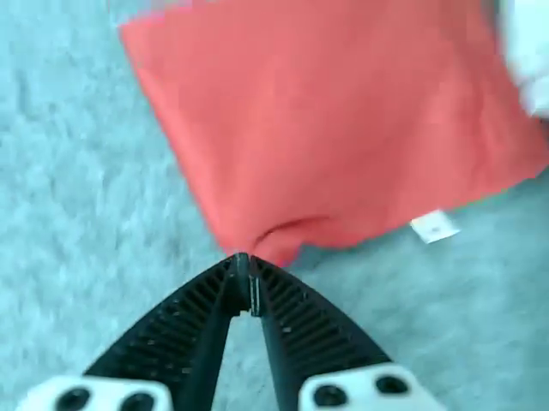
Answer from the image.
Need depth of the spot at (516, 204) from the camera. -> roughly 21.9 centimetres
Let me check the distance from the spot at (56, 103) to the spot at (522, 64). -> roughly 24.5 centimetres
How far from the camera would you say the spot at (495, 135) is? -> roughly 21.8 centimetres
Tell me how far into the scene the spot at (318, 184) sits, measured from the camera. -> roughly 20.2 centimetres
Please tell me the depth of the spot at (56, 103) as seen from the camera. -> roughly 19.1 centimetres
Estimate the camera's range to the spot at (286, 97). -> roughly 20.4 centimetres
